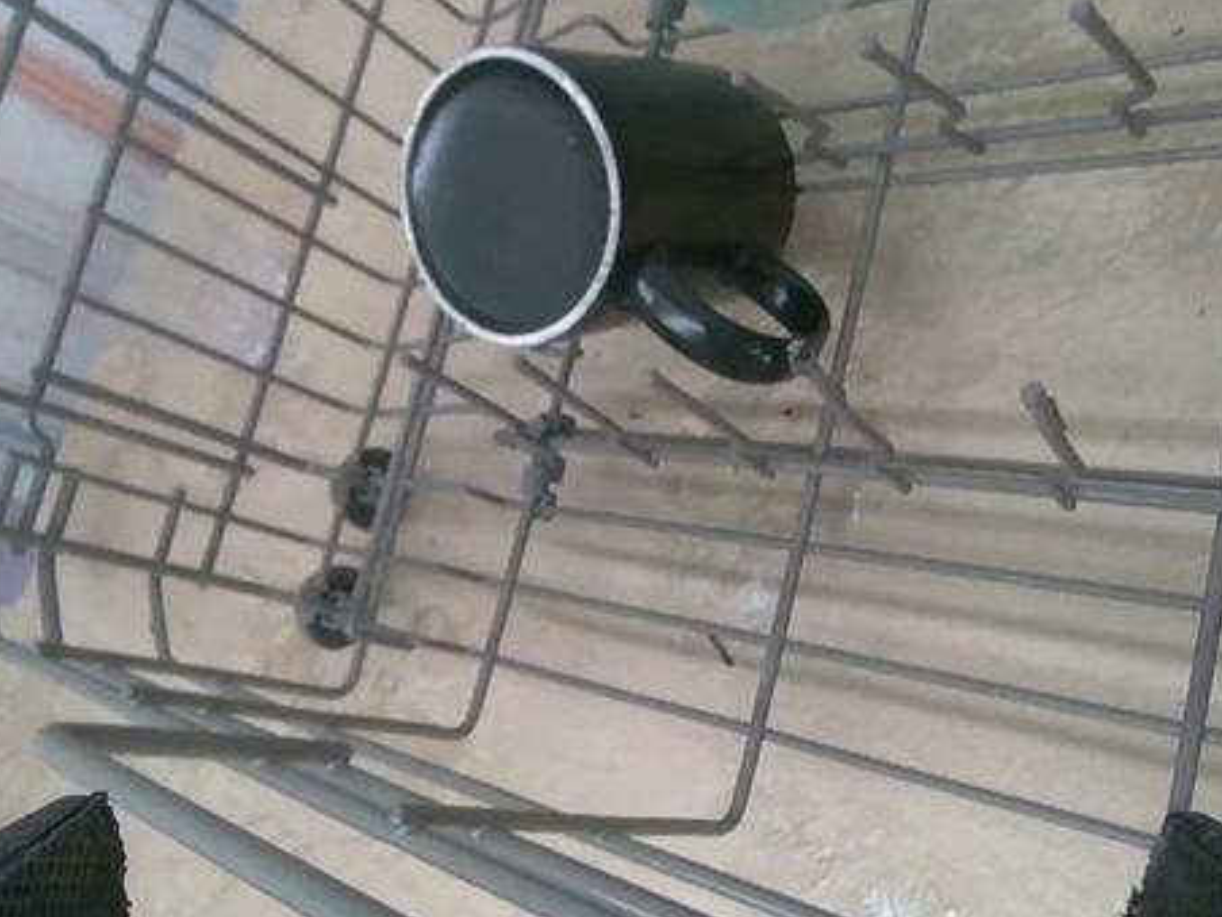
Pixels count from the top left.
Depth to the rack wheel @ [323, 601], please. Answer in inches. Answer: Around 17.0in.
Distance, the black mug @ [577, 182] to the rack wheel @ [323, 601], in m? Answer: Around 0.226m.
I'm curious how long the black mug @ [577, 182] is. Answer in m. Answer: Around 0.120m.
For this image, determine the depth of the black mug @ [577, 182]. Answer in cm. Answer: Around 27.7cm.
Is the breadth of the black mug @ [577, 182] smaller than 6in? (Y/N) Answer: Y.
